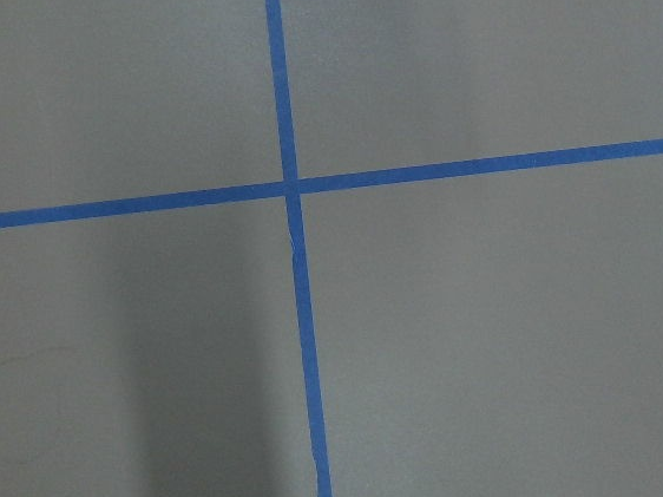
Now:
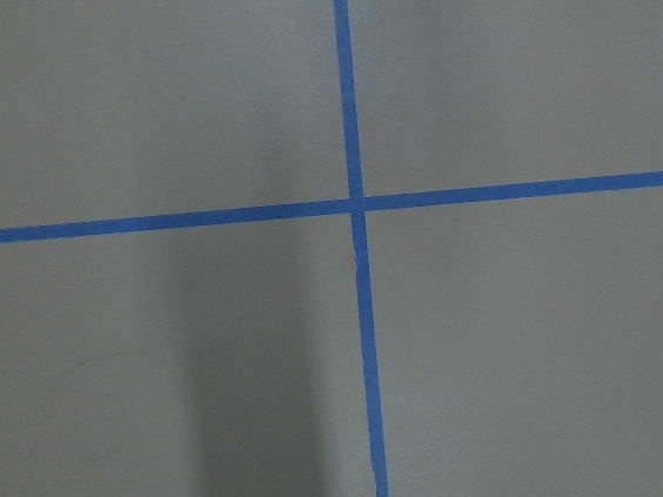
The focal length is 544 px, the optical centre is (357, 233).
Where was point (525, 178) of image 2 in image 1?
[463, 157]
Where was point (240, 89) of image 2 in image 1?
[166, 68]
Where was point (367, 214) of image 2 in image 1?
[302, 196]
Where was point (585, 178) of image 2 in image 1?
[524, 156]
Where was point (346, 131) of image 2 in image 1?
[279, 111]
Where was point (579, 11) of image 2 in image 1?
out of view
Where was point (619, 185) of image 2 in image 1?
[558, 162]
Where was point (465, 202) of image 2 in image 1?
[403, 182]
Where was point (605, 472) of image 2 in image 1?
[548, 451]
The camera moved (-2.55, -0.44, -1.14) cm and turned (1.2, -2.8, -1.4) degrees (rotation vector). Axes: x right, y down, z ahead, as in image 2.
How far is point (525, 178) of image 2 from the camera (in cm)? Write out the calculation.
In image 1: (463, 157)
Lens distortion: small
With the camera's turn undone = (463, 157) rotated by (-1.2, 2.8, 1.4) degrees = (492, 171)
Parallax in x = 492 - 525 = -33 px
Pixels from centre = 492 - 357 = 135 px
Depth = (focal length * move right - pixels from centre * move ahead) / parallax = (544 * (-2.55) - 135 * (-1.14)) / (-33) = (-1387.2 - (-153.9)) / (-33) = -1233.3 / (-33) = 37.4 cm
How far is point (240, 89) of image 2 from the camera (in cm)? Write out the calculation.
In image 1: (166, 68)
Lens distortion: small
With the camera's turn undone = (166, 68) rotated by (-1.2, 2.8, 1.4) degrees = (200, 79)
Parallax in x = 200 - 240 = -40 px
Pixels from centre = 200 - 357 = -157 px
Depth = (focal length * move right - pixels from centre * move ahead) / parallax = (544 * (-2.55) - (-157) * (-1.14)) / (-40) = (-1387.2 - 178.98) / (-40) = -1566.18 / (-40) = 39.2 cm
